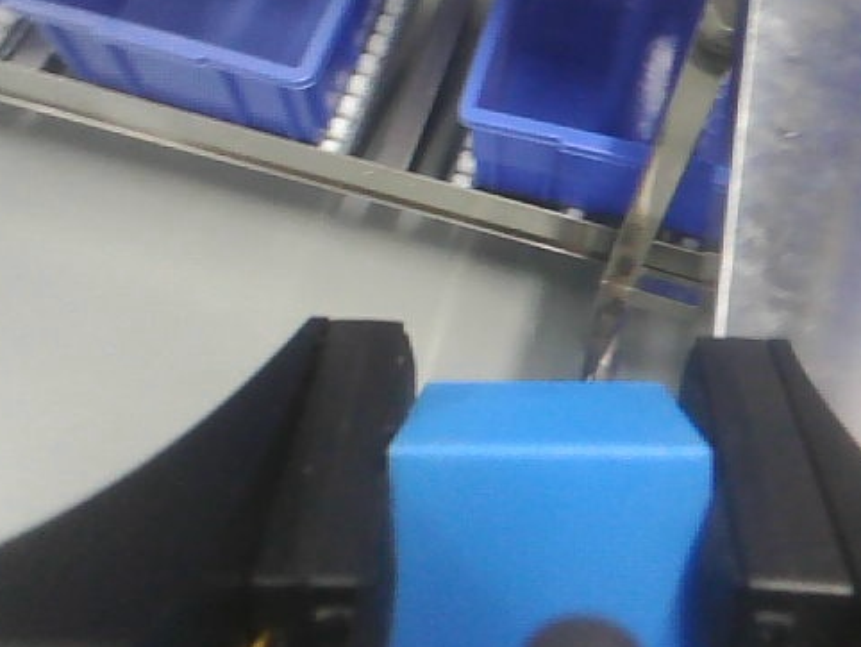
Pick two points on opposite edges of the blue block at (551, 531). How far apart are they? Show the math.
Real size ≈ 2.7 cm
Edge pixels: (551, 383), (551, 621)
Size in the image = 621 - 383 = 238 px
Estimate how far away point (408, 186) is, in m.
0.931
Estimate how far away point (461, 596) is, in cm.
9.1
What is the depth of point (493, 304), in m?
1.024
